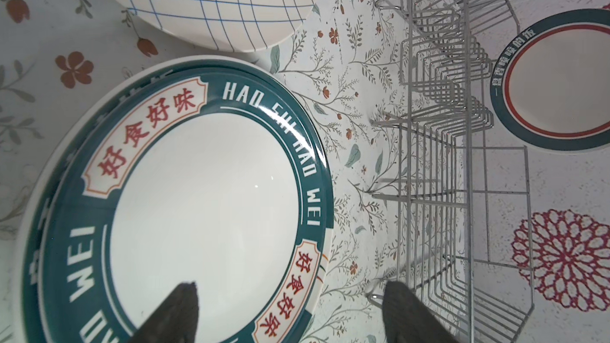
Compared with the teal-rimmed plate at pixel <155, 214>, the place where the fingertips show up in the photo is lower.
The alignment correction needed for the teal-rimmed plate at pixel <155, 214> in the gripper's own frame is 7.9 cm left and 2.5 cm down.
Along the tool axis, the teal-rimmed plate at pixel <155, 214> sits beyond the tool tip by 6.5 cm.
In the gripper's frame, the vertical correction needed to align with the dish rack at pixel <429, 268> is 30.0 cm down.
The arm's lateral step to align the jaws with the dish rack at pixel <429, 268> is 21.2 cm right.
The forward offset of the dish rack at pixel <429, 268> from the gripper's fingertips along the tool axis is 25.5 cm.
